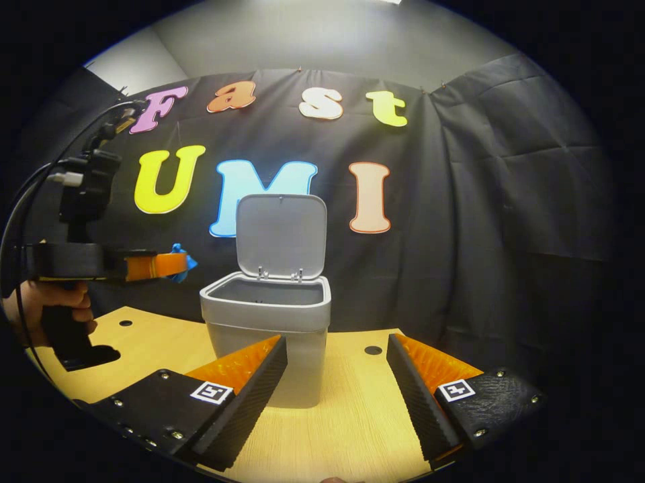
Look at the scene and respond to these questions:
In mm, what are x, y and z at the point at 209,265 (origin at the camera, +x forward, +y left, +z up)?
(656, 387, -89)

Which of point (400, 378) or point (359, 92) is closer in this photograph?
point (400, 378)

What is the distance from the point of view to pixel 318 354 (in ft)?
0.944

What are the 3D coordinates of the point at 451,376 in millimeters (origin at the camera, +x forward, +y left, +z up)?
(72, -63, -77)

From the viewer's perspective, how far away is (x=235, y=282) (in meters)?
0.421

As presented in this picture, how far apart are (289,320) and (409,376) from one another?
0.205 m

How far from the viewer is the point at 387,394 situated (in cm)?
35.3

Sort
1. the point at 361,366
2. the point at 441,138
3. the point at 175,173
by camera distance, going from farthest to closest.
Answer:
the point at 441,138, the point at 175,173, the point at 361,366

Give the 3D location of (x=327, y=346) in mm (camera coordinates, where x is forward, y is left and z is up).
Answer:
(605, -10, -378)

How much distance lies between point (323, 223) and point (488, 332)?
778 mm

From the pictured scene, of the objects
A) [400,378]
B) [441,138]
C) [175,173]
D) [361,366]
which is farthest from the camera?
[441,138]

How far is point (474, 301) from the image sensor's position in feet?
2.119

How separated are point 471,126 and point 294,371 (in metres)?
1.103

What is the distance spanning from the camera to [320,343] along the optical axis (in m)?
0.289

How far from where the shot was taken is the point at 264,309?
26.0cm

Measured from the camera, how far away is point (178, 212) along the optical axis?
0.626 m

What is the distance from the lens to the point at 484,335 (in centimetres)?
57.5

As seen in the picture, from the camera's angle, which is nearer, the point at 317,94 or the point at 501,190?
the point at 501,190

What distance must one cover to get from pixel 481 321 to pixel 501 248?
332 millimetres

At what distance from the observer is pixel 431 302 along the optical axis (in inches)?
30.27

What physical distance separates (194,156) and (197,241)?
0.358m

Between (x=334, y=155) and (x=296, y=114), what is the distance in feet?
0.848

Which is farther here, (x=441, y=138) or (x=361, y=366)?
(x=441, y=138)
